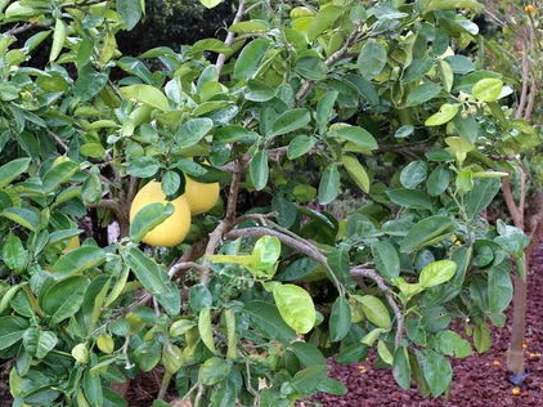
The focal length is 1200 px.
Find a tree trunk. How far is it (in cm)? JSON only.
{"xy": [517, 326], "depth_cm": 450.1}
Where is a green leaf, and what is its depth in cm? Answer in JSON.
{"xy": [155, 280], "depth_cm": 177.3}
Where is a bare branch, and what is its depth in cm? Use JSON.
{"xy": [283, 240], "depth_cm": 210.1}
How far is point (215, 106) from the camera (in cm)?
192.3
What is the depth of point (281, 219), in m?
2.352
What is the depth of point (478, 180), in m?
2.022
